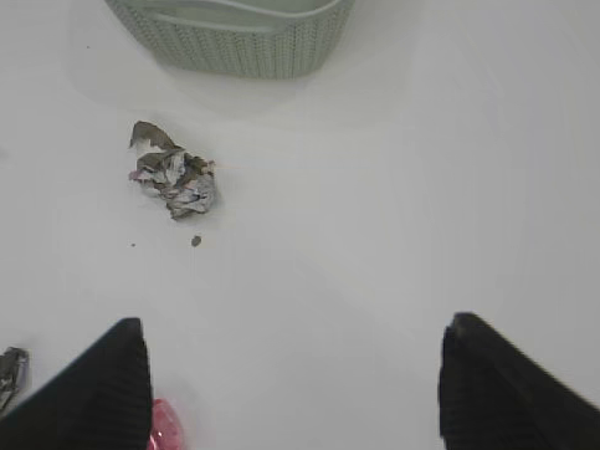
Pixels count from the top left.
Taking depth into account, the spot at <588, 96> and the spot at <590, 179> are 0.057 m apart.
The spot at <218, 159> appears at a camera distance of 0.382 m.
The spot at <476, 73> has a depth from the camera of 0.395 m.
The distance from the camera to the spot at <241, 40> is 0.329 m.
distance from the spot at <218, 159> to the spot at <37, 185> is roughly 0.111 m
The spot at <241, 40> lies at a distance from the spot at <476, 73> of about 0.161 m.
